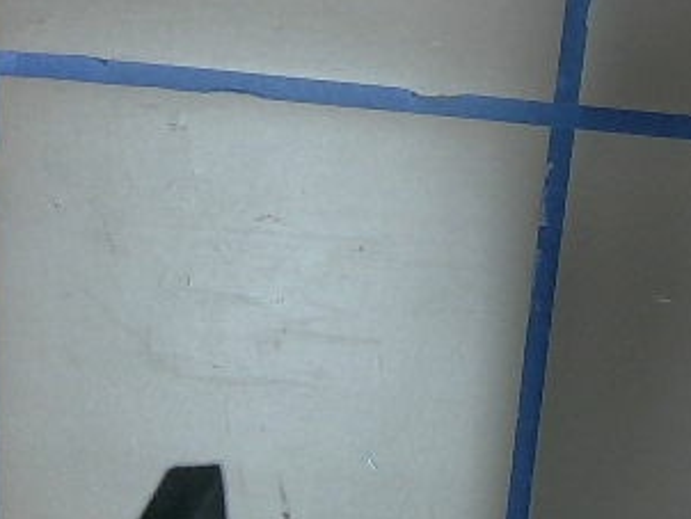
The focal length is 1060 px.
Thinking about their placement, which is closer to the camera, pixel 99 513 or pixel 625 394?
pixel 625 394

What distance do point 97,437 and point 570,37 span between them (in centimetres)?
26.8

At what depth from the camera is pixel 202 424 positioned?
474 millimetres

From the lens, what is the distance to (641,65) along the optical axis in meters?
0.418

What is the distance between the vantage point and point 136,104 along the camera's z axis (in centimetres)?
45.1

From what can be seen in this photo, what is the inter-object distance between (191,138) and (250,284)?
66 mm

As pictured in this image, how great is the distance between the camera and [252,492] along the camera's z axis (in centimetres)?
47.7

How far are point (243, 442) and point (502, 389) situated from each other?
11.6cm

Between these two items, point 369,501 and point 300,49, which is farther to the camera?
point 369,501

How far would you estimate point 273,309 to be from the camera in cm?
45.9

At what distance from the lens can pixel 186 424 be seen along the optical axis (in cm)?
47.5

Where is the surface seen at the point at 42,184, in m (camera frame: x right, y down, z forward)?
(-0.127, -0.032, 0.463)

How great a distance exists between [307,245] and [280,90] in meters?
0.066

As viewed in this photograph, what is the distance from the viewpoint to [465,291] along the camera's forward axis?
445 mm

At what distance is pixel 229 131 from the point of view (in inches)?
17.61

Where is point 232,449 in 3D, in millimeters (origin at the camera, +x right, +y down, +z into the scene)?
(-49, 83, 474)

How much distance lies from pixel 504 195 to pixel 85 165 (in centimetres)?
17.6

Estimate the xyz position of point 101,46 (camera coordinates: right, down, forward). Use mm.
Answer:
(-100, -88, 448)

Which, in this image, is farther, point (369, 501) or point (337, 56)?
point (369, 501)

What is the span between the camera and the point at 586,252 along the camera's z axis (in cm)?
43.5

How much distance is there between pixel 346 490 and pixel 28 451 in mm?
142
